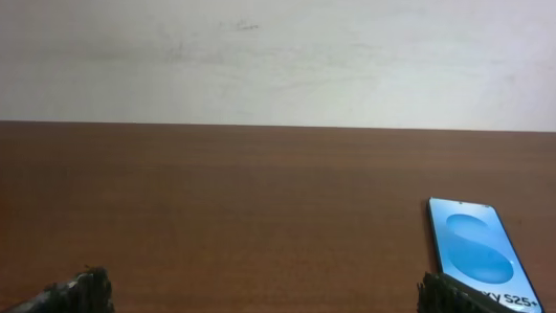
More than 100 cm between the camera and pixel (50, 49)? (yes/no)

no

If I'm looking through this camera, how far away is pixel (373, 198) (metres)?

0.437 m

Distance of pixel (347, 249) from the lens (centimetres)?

35.2 cm

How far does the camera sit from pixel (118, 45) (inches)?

22.5 in

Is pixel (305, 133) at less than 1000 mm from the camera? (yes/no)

yes

